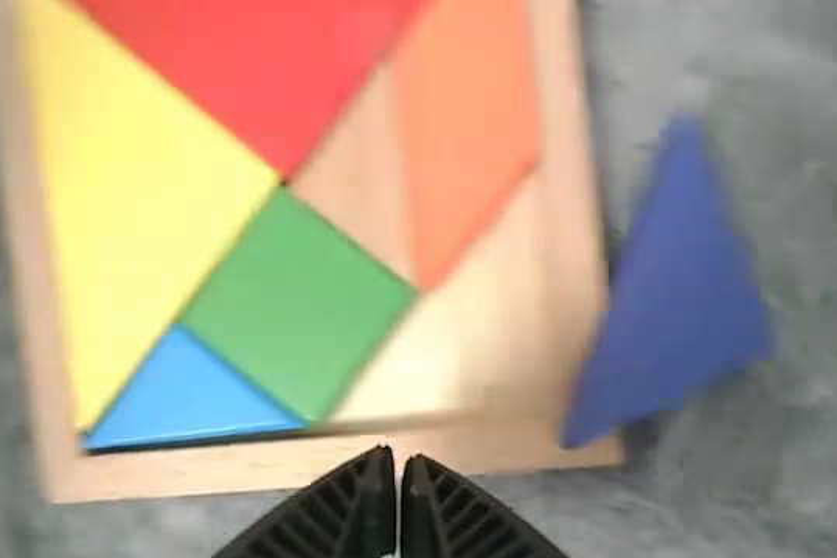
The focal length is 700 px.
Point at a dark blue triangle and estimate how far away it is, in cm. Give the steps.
Position in the image: (676, 300)
Edge pixels: (614, 276), (768, 328)
Span in pixels = √((768 − 614)² + (328 − 276)²) = 163 px
Real span ≈ 3.3 cm
Distance = focal length × real span ÷ span in pixels = 700 × 3.3 ÷ 163 = 14.2 cm
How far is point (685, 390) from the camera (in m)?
0.15
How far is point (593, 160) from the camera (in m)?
0.14
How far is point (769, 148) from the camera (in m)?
0.14
